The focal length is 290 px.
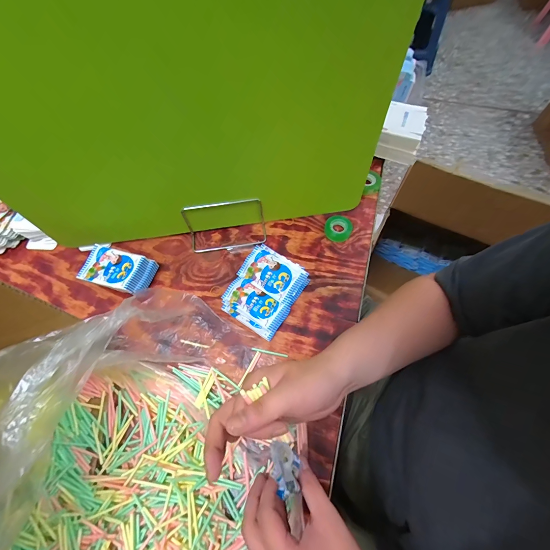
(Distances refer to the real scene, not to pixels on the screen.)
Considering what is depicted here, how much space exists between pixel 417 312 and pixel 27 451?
0.43m

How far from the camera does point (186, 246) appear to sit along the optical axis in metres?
0.57

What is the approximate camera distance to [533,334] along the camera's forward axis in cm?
25.3

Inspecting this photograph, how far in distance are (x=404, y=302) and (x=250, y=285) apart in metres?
0.25

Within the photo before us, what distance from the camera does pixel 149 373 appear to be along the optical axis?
45.0cm

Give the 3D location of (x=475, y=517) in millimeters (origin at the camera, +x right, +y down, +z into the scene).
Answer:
(194, 234, 277)

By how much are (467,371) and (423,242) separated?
67.3 cm

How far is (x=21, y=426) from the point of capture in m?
0.27

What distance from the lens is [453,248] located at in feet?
2.87

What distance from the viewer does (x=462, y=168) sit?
142.6cm

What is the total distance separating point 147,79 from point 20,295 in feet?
1.18

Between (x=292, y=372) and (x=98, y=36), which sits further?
(x=98, y=36)

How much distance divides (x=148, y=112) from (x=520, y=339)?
0.59 metres

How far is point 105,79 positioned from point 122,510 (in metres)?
0.62

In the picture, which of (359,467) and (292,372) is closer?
(292,372)

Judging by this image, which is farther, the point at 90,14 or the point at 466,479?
the point at 90,14

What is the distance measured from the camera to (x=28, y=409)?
0.28m

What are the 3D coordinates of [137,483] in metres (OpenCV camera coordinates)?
(-0.187, 0.283, 0.390)

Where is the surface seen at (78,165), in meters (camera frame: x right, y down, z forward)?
(-0.353, -0.197, 0.517)

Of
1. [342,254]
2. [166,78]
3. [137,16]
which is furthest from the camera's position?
[342,254]

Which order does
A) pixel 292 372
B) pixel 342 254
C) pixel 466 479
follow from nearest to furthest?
pixel 292 372 < pixel 466 479 < pixel 342 254

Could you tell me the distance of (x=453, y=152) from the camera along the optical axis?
57.30 inches

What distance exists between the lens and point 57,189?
1.710ft
